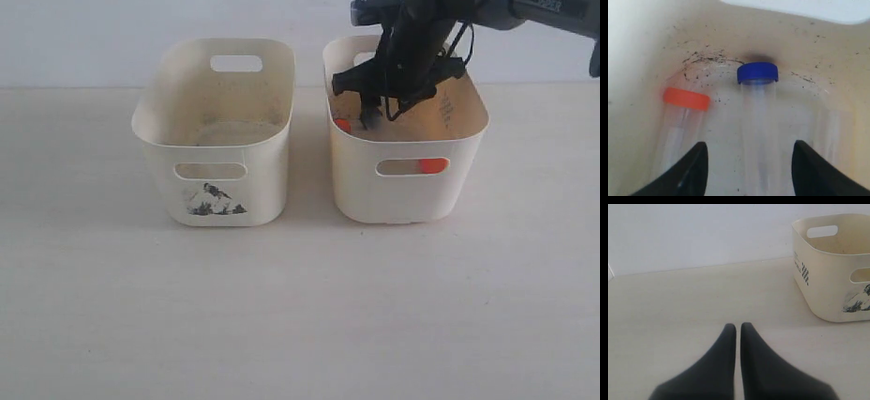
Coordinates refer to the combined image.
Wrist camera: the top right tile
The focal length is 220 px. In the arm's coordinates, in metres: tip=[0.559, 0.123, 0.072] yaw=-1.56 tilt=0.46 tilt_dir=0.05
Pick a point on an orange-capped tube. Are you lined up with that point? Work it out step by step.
Orange-capped tube: at (682, 116)
Spot straight below the gripper: (750, 144)
Offset right in the picture ≈ -0.058 m
Offset up in the picture ≈ 0.021 m
Picture right, in the arm's axes = (cos(yaw), sin(yaw)) = (cos(-1.56), sin(-1.56)) = (0.011, -1.000)
Picture up, in the arm's axes = (-sin(yaw), cos(yaw)) = (1.000, 0.011)
Move = offset right × picture right + offset up × picture up = -0.058 × (0.011, -1.000) + 0.021 × (1.000, 0.011) = (0.020, 0.058) m
New position = tip + move = (0.559, 0.123) + (0.020, 0.058) = (0.579, 0.181) m
Distance to move = √(0.020² + 0.058²) = 0.061 m
Lined up (within 0.02 m)? 0.061 ≥ 0.02, so no
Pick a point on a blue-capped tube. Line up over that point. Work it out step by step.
Blue-capped tube: at (758, 116)
Spot straight below the gripper: (750, 144)
Offset right in the picture ≈ 0.007 m
Offset up in the picture ≈ 0.022 m
Picture right, in the arm's axes = (cos(yaw), sin(yaw)) = (cos(-1.56), sin(-1.56)) = (0.011, -1.000)
Picture up, in the arm's axes = (-sin(yaw), cos(yaw)) = (1.000, 0.011)
Move = offset right × picture right + offset up × picture up = 0.007 × (0.011, -1.000) + 0.022 × (1.000, 0.011) = (0.022, -0.007) m
New position = tip + move = (0.559, 0.123) + (0.022, -0.007) = (0.581, 0.116) m
Distance to move = √(0.022² + (-0.007)²) = 0.023 m
Lined up before moving (within 0.02 m)? 0.023 ≥ 0.02, so no
